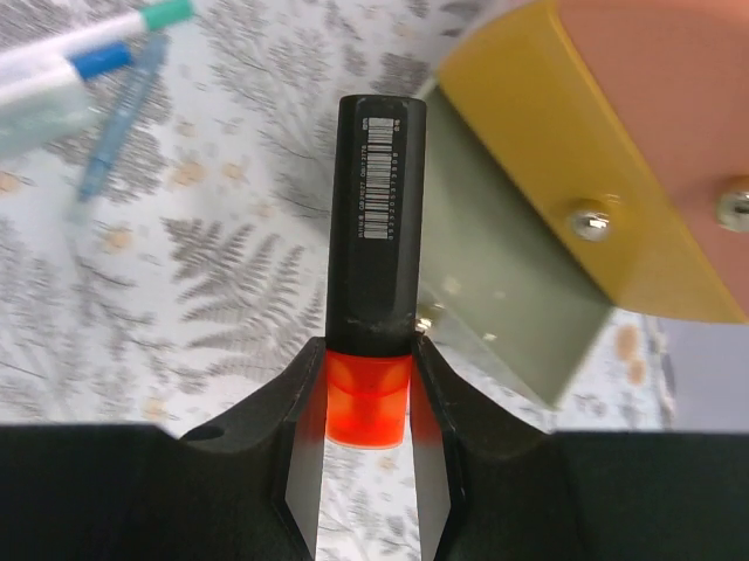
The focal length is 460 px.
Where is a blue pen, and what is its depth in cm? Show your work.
Location: (144, 73)
Endpoints: (73, 219), (162, 35)
Size in the image = sqrt((162 - 73)^2 + (219 - 35)^2) = 204 px
Physical size: about 12.1 cm
Distance = focal length * physical size / size in the image = 460 * 12.1 / 204 = 27.3 cm
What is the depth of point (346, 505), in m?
0.357
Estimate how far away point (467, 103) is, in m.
0.247
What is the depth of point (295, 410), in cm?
8.5
